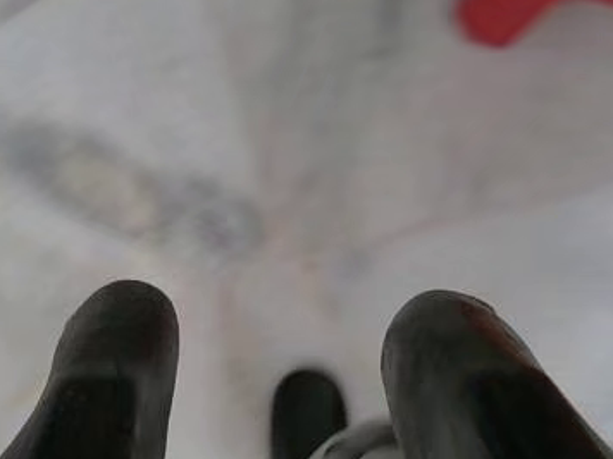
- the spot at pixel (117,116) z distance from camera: 66 centimeters.
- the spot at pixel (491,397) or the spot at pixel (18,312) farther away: The spot at pixel (18,312).
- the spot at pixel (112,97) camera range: 66 centimeters.
